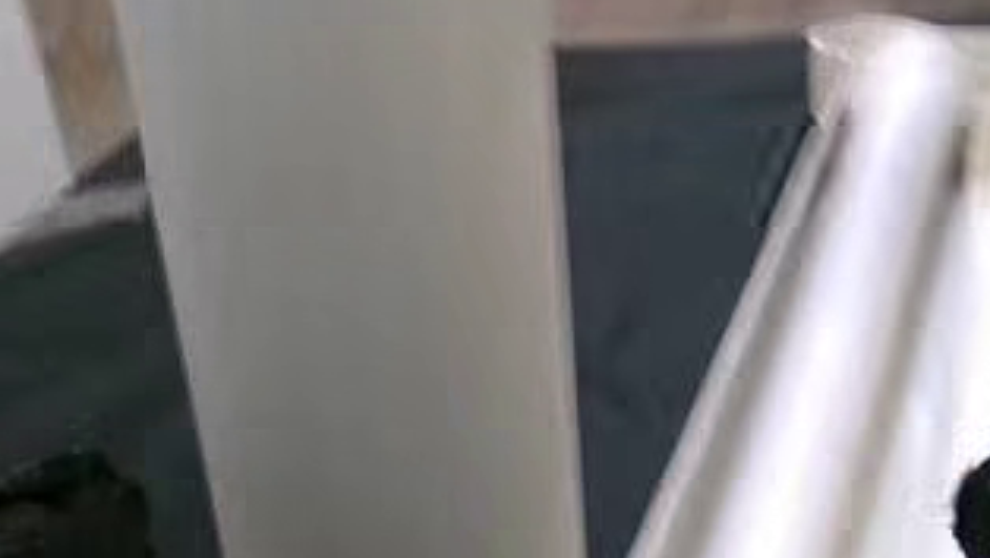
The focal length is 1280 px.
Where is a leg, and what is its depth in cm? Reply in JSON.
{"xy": [357, 411], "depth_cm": 9.4}
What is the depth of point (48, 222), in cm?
48.9
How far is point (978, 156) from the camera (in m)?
0.38
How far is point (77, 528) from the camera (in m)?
0.09
